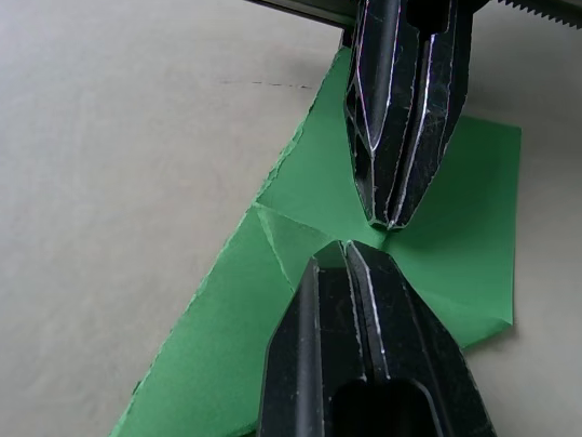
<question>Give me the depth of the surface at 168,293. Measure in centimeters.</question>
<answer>Roughly 9.8 cm</answer>
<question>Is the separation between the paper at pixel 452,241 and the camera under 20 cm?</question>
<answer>Yes</answer>
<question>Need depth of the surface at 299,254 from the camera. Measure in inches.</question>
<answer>Roughly 4.0 in</answer>
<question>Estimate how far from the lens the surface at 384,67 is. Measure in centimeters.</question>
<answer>Roughly 10.6 cm</answer>
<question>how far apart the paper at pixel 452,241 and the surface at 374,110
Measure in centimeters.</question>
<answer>Roughly 4.0 cm</answer>
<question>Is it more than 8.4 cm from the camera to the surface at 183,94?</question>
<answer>Yes</answer>
